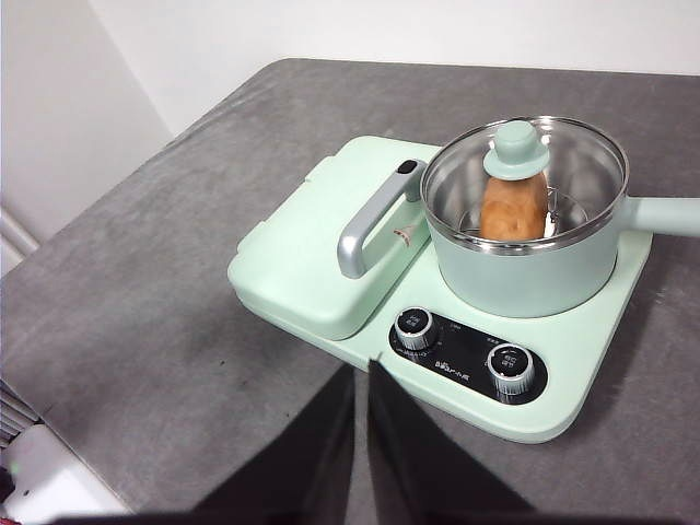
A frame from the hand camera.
Suppose the orange-brown potato and a cup placed at the exact middle of the image trade positions. Which way does the orange-brown potato travel, left or right?

Left.

If the robot grabbed at the view's centre and missed the orange-brown potato, which way should the next attempt move, right or left?

Right.

Is it false or true that the green knob lies on the side of the lid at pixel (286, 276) opposite the left?

True.

Suppose the image were accidentally flipped horizontally. Would the green knob then show up to the right or left of the lid?

Left.

